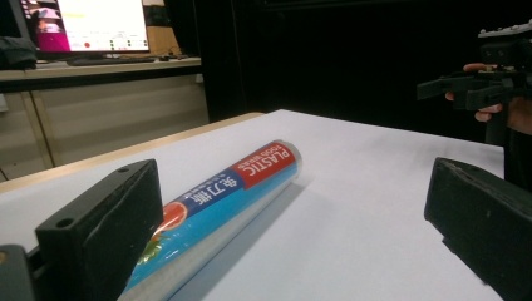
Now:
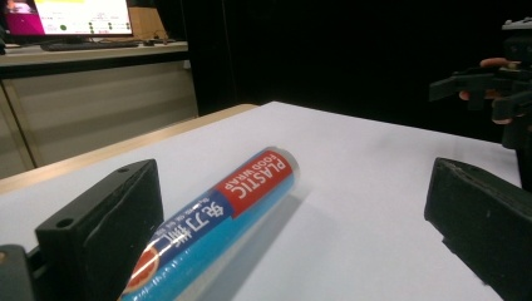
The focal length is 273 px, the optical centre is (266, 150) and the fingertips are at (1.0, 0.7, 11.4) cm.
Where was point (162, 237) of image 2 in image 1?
[189, 197]
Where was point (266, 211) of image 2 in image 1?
[272, 189]
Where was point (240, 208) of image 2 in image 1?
[250, 183]
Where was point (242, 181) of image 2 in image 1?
[252, 163]
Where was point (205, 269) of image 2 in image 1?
[223, 224]
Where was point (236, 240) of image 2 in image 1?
[247, 207]
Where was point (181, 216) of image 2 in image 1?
[202, 185]
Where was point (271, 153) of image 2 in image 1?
[277, 144]
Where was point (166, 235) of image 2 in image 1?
[191, 196]
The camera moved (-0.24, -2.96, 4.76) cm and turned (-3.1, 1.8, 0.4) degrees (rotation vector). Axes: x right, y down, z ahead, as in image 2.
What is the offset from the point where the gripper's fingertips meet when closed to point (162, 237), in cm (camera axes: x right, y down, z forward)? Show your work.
In image 1: (189, 197)
Lens distortion: small
With the camera's turn undone = (189, 197) rotated by (3.1, -1.8, -0.4) degrees = (181, 183)
Disparity in y = 183 - 237 = -54 px
Pixels from centre = 183 - 150 = 33 px
Depth = (focal length * move down - pixels from centre * move ahead) / disparity = (273 * (-2.96) - 33 * 4.76) / (-54) = (-808.08 - 157.08) / (-54) = -965.16 / (-54) = 17.9 cm
Right of the camera = (x - centre x) * depth / focal length = (162 - 266) * 17.9 / 273 = -6.8 cm
Down from the camera = (y - centre y) * depth / focal length = (237 - 150) * 17.9 / 273 = 5.7 cm
Offset = (right, down, depth) - fingertips = (-6.8, 5.7, 17.9) - (1.0, 0.7, 11.4) = (-7.8, 5.0, 6.5) cm
Between the fingers? no
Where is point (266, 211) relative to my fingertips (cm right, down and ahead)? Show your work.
In image 1: (272, 189)
Lens distortion: small
With the camera's turn undone = (272, 189) rotated by (3.1, -1.8, -0.4) degrees = (264, 174)
Disparity in y = 174 - 211 = -37 px
Pixels from centre = 174 - 150 = 24 px
Depth = (focal length * move down - pixels from centre * move ahead) / disparity = (273 * (-2.96) - 24 * 4.76) / (-37) = (-808.08 - 114.24) / (-37) = -922.32 / (-37) = 24.9 cm
Right of the camera = (x - centre x) * depth / focal length = (266 - 266) * 24.9 / 273 = 0.0 cm
Down from the camera = (y - centre y) * depth / focal length = (211 - 150) * 24.9 / 273 = 5.6 cm
Offset = (right, down, depth) - fingertips = (0.0, 5.6, 24.9) - (1.0, 0.7, 11.4) = (-1.0, 4.9, 13.5) cm
Between the fingers? no
